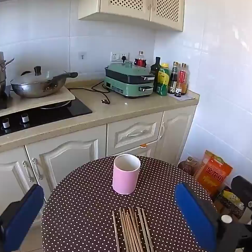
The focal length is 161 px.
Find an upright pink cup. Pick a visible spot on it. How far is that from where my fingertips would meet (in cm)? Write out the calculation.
Where the fingertips would meet: pixel (108, 180), depth: about 13.1 cm
Upright pink cup: pixel (125, 177), depth: about 45.5 cm
Ahead = object depth - fingertip depth = 45.5 - 13.1 = 32.4 cm
Right of the fingertips: about 5.0 cm
Down from the fingertips: about 7.7 cm
Total distance = sqrt(ahead^2 + right^2 + down^2) = sqrt(32.4^2 + 5.0^2 + 7.7^2) = 33.7 cm
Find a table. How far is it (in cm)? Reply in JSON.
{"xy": [81, 226], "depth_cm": 39.8}
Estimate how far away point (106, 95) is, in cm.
101.7
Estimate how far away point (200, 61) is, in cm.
96.7
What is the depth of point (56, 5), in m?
0.770
